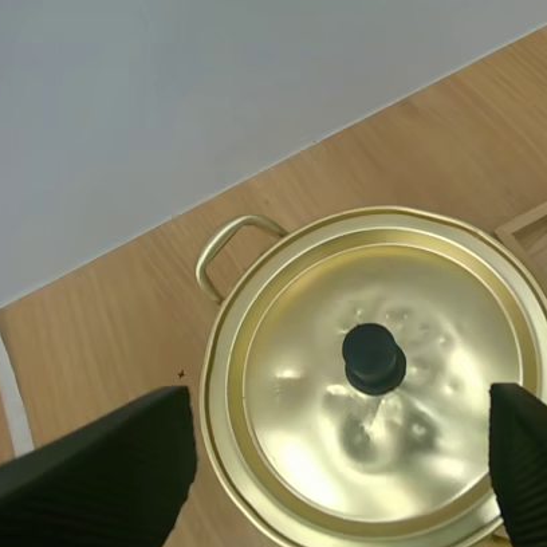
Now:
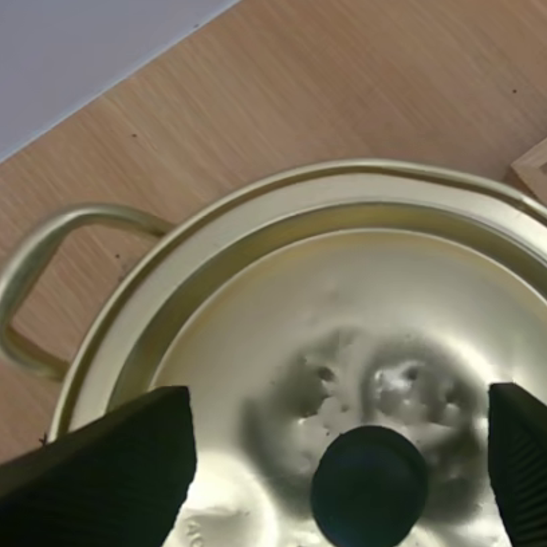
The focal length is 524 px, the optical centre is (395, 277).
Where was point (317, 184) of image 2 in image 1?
[369, 217]
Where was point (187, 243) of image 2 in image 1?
[297, 241]
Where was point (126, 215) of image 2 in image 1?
[269, 224]
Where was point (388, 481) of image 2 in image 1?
[381, 343]
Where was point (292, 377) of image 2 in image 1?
[342, 313]
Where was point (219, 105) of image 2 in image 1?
[320, 187]
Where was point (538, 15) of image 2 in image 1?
[528, 147]
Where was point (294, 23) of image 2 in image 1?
[373, 144]
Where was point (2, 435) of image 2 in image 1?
[157, 368]
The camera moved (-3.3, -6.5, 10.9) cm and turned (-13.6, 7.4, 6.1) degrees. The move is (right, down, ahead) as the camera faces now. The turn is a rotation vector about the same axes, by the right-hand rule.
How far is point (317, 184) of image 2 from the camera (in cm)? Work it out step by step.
Same point in image 1: (369, 217)
Lens distortion: small
Corrected for the turn = (369, 217) rotated by (13.6, -7.4, -6.1) degrees = (283, 90)
Shift in y = 90 - 184 = -94 px
Pixels from centre = 90 - 277 = -187 px
Depth = (focal length * move down - pixels from centre * move ahead) / shift = (524 * (-6.5) - (-187) * 10.9) / (-94) = (-3406 - (-2038.3)) / (-94) = -1367.7 / (-94) = 14.6 cm
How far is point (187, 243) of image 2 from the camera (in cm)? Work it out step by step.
Same point in image 1: (297, 241)
Lens distortion: small
Corrected for the turn = (297, 241) rotated by (13.6, -7.4, -6.1) degrees = (208, 124)
Shift in y = 124 - 243 = -119 px
Pixels from centre = 124 - 277 = -153 px
Depth = (focal length * move down - pixels from centre * move ahead) / shift = (524 * (-6.5) - (-153) * 10.9) / (-119) = (-3406 - (-1667.7)) / (-119) = -1738.3 / (-119) = 14.6 cm
